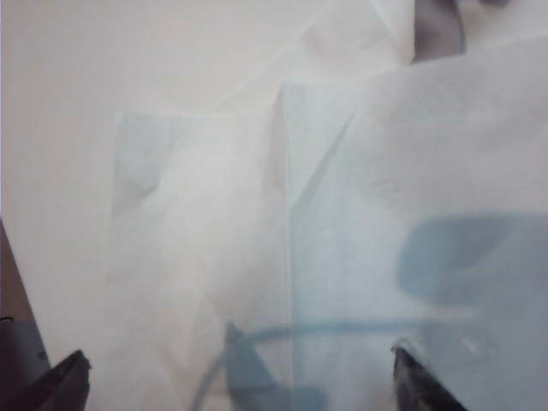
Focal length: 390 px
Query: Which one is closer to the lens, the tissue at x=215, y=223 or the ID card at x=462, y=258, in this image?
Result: the ID card
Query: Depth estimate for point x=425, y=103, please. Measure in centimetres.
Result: 13.5 cm
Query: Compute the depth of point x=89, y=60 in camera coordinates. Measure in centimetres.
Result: 22.1 cm
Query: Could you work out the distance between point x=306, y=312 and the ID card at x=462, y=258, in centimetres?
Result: 5.8 cm
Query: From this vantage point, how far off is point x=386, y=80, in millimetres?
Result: 148 mm
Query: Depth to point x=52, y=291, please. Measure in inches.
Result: 8.2 in
